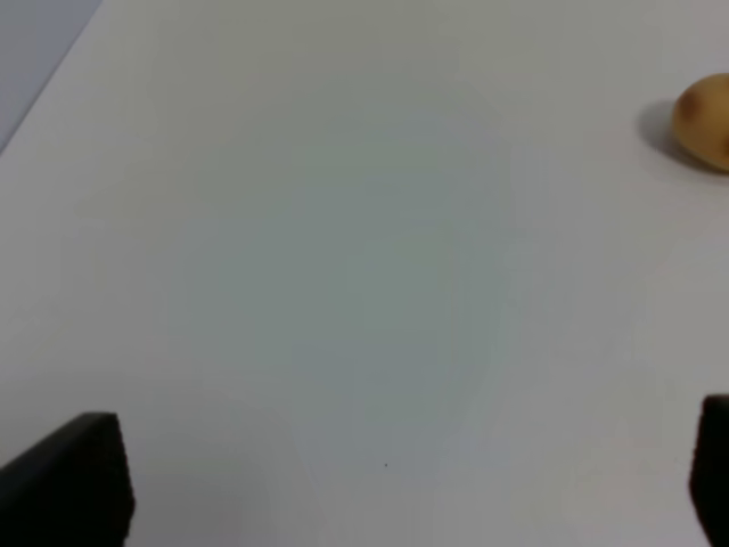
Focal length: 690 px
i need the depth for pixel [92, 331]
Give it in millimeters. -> 410 mm
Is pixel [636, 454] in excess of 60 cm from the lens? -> no
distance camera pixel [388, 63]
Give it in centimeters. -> 56.7 cm
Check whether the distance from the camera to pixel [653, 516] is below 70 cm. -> yes
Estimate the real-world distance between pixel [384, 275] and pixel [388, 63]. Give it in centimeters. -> 21.9 cm
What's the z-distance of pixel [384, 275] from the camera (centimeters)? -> 43.0 cm
